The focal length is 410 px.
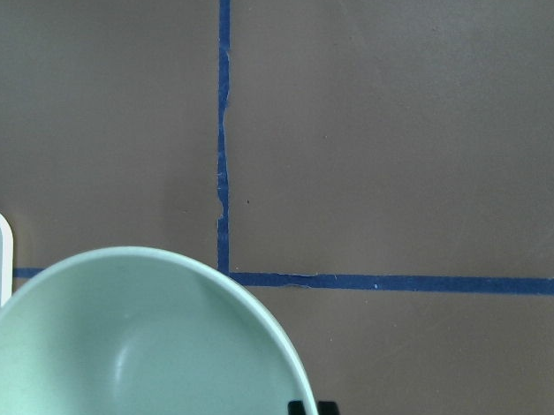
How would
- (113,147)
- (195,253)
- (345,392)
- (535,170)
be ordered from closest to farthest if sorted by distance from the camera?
(535,170) → (345,392) → (195,253) → (113,147)

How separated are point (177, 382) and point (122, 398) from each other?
0.028 metres

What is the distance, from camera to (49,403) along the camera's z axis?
7.14 inches

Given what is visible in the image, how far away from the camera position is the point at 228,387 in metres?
0.181

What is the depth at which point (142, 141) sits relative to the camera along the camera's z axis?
0.344 metres

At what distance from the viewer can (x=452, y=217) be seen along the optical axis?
10.13 inches

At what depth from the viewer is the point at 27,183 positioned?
39.0 cm

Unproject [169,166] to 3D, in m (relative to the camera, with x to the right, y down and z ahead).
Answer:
(-0.088, -0.034, 0.334)

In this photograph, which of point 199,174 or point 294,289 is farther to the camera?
point 199,174

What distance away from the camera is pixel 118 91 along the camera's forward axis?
35.7cm

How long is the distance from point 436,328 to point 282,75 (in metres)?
0.205

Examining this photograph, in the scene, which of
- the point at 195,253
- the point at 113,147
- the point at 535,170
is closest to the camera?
the point at 535,170

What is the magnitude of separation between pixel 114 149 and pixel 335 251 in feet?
0.693

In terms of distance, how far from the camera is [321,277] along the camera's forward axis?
0.933ft

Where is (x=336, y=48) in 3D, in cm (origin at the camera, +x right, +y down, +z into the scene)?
(4.2, -11.3, 29.0)

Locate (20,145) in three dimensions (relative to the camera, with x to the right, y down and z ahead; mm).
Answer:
(-249, -61, 397)

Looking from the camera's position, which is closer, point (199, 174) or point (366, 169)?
point (366, 169)

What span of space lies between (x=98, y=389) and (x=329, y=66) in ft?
0.796

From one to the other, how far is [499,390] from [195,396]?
0.595 ft

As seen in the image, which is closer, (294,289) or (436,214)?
(436,214)

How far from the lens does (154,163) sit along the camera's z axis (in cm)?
33.9

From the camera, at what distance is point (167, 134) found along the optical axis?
33.6 centimetres

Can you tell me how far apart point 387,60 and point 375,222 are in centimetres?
11.0
